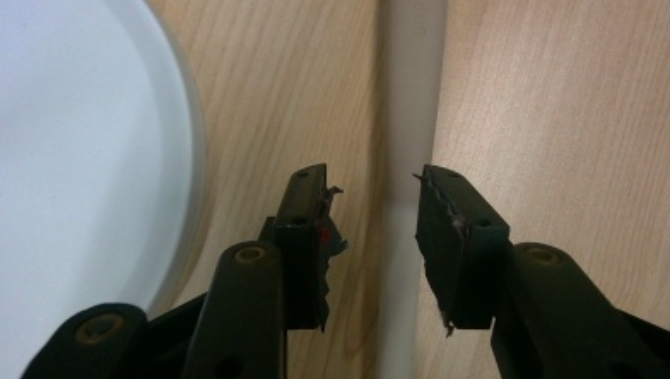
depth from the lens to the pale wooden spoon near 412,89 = 14 centimetres
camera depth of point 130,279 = 14 centimetres
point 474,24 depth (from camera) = 15 centimetres
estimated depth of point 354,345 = 15 centimetres
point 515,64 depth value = 15 centimetres
